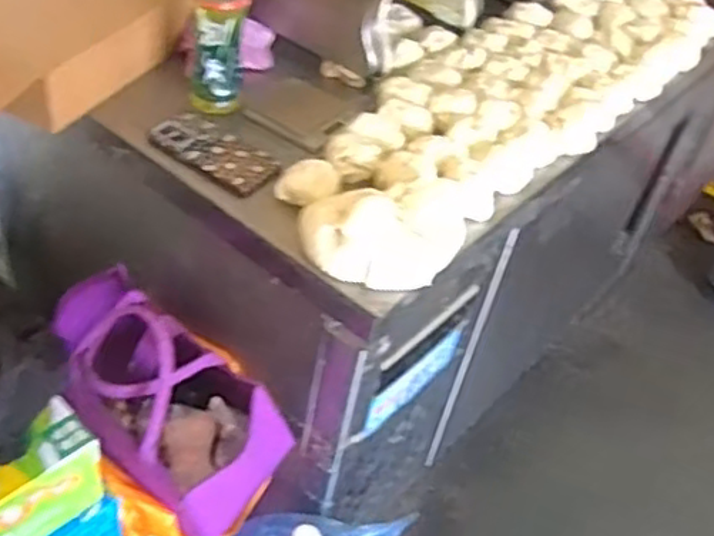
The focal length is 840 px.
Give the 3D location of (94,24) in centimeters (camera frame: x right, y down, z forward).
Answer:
(-36.1, -33.3, 111.1)

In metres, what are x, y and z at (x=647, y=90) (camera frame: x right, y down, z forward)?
(0.421, -0.262, 1.289)

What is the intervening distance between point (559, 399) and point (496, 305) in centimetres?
62.6

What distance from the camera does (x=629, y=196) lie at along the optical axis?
1637mm

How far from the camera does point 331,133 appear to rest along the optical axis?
109.0 centimetres

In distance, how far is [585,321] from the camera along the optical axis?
6.188ft

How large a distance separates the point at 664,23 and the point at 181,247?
34.34 inches

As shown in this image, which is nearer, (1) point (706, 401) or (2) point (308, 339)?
(2) point (308, 339)

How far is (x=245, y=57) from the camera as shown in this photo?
1.201 meters

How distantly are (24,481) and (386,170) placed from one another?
54.3 cm

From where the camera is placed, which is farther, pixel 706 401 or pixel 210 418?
pixel 706 401

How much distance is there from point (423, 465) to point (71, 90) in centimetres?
87.5

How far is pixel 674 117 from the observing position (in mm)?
1560

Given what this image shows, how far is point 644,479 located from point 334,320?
1.081 meters

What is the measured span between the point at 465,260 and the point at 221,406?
0.346 m

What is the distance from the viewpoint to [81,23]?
110.0 cm

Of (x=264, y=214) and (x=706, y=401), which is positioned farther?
(x=706, y=401)

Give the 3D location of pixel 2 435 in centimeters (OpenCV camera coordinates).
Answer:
(-33.6, 15.8, 75.8)

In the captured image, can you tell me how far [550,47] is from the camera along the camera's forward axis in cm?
130.4

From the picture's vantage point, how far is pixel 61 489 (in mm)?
851

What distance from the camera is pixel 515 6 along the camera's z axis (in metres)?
1.408
